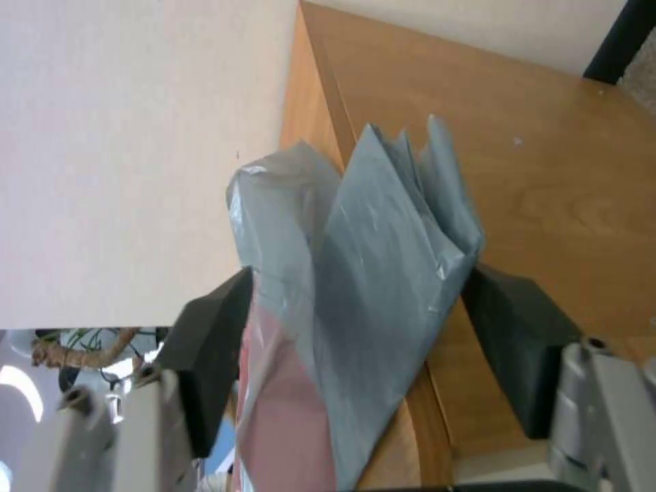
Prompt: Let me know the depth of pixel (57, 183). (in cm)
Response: 37.6 cm

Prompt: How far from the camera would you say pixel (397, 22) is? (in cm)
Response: 35.4 cm

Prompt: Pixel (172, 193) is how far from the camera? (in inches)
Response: 16.4 in

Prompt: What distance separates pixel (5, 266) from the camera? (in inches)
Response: 16.6 in

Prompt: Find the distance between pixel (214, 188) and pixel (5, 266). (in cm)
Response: 28.3 cm

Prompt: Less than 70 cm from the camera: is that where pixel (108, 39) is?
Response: Yes

